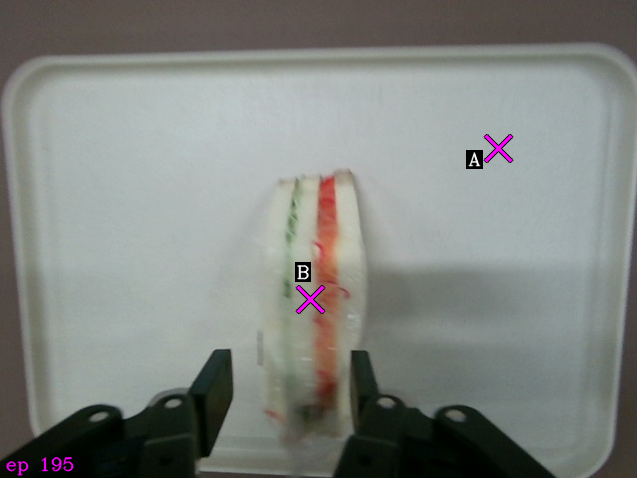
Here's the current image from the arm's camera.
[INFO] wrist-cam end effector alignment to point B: right 1 cm and up 2 cm
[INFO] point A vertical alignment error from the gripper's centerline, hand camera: up 10 cm
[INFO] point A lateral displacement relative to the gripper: right 12 cm
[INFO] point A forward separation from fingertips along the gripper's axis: 9 cm
